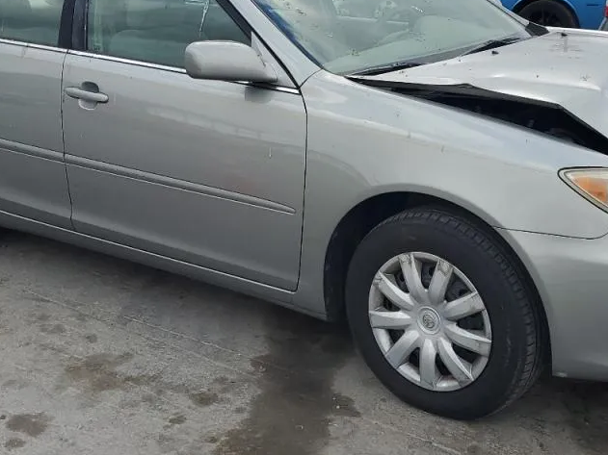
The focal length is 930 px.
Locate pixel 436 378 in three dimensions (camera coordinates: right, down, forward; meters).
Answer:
(0.42, 0.47, 2.96)

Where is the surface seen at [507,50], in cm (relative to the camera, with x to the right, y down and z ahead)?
(77, -67, 347)

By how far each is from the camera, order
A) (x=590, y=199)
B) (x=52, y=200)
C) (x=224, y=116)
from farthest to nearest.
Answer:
(x=52, y=200) → (x=224, y=116) → (x=590, y=199)

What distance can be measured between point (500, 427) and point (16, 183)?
2309 mm

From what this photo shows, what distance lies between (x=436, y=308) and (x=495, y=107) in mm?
651

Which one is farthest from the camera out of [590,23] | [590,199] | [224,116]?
[590,23]

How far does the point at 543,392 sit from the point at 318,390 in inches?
30.2

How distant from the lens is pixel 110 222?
3.75 meters

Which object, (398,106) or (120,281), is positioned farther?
(120,281)

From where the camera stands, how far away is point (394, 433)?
9.71 ft

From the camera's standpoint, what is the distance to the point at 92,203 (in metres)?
3.77

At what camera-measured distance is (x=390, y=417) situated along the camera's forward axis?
3.06m

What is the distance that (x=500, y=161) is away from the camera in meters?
2.68

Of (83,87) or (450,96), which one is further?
(83,87)

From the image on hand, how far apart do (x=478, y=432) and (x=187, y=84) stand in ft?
5.11

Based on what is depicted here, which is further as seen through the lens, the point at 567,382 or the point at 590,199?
the point at 567,382

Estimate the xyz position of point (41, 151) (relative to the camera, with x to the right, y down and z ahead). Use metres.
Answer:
(-1.08, -0.32, 3.88)

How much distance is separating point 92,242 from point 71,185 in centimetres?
26

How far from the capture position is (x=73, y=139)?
3738 mm

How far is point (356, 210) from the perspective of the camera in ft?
9.91

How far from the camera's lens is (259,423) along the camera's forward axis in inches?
120

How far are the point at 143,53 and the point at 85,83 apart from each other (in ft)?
0.92

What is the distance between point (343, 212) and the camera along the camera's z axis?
9.89 feet
